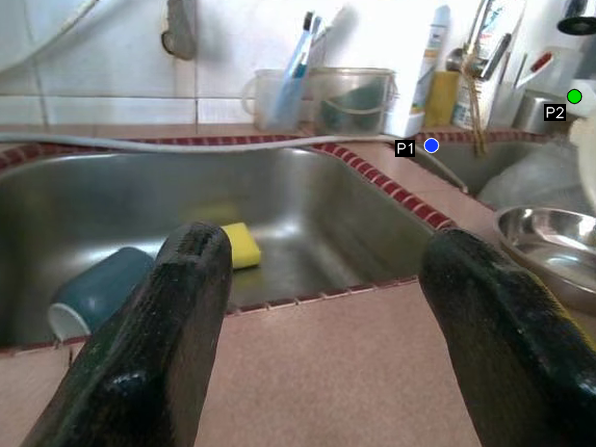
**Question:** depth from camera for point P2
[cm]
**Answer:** About 74.8 centimeters.

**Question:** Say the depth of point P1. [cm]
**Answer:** About 67.1 centimeters.

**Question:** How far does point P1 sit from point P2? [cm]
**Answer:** About 31.3 centimeters.

